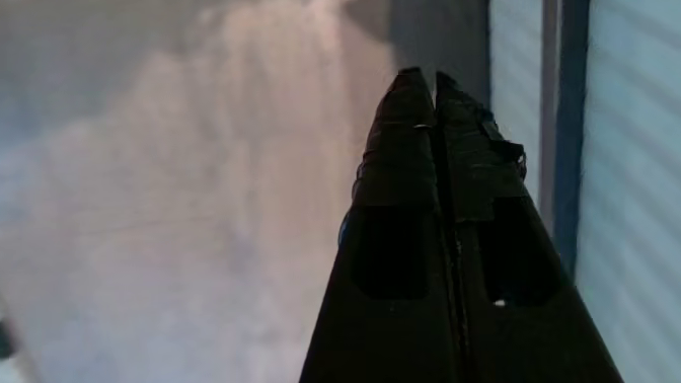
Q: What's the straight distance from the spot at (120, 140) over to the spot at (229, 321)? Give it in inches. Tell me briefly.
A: Roughly 8.4 inches in a straight line.
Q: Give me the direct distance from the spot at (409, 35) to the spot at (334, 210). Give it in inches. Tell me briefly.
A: 6.9 inches
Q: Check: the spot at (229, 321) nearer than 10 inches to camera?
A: no
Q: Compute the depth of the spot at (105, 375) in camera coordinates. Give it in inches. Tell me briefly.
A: Approximately 26.7 inches.
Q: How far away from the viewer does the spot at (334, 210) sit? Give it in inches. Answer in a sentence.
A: That's 24.0 inches.
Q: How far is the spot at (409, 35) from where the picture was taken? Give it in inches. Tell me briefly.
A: Depth: 21.0 inches.
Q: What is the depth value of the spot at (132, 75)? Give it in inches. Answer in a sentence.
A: It's about 20.9 inches away.
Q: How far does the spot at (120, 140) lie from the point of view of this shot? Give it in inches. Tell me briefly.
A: Somewhere near 22.0 inches.
